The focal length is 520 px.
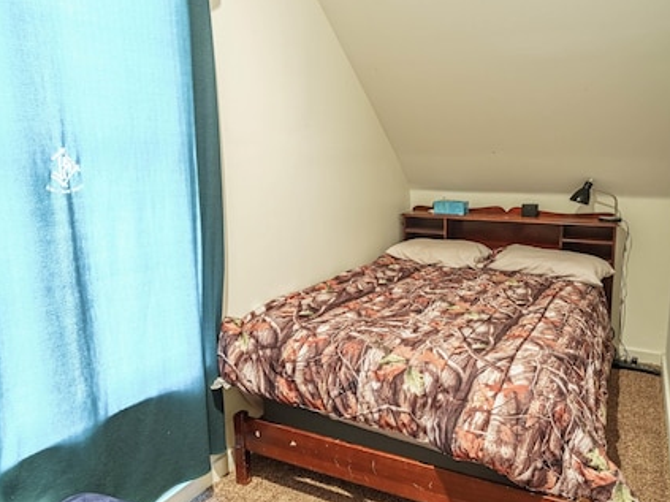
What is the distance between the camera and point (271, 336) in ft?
6.95

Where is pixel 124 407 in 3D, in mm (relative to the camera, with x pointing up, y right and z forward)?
(-537, -716, 1858)

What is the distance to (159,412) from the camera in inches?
77.6

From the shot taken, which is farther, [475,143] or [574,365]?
[475,143]

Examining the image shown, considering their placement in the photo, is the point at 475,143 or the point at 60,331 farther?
the point at 475,143

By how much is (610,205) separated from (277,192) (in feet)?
7.42

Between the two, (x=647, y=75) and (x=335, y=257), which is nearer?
(x=647, y=75)

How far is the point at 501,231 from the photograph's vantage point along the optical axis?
3716 mm

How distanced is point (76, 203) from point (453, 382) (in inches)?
52.6

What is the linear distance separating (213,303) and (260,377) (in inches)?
13.9

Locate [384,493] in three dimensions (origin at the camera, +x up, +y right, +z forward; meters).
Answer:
(-1.00, 0.21, 2.15)

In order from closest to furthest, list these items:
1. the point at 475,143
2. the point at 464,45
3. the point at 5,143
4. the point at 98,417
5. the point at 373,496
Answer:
the point at 5,143
the point at 98,417
the point at 373,496
the point at 464,45
the point at 475,143

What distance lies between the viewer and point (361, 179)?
10.9ft

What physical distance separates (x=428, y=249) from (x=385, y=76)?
115 cm

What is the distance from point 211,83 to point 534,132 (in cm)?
197

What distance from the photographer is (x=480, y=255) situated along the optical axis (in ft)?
11.2

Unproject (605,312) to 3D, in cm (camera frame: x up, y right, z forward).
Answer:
(-34, 150, 276)

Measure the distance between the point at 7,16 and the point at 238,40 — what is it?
0.96 meters

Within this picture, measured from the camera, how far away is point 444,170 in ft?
12.1

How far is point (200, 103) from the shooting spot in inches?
79.1

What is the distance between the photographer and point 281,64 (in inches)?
99.6

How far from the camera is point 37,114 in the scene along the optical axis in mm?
1551

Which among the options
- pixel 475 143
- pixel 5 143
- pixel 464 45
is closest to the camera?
pixel 5 143
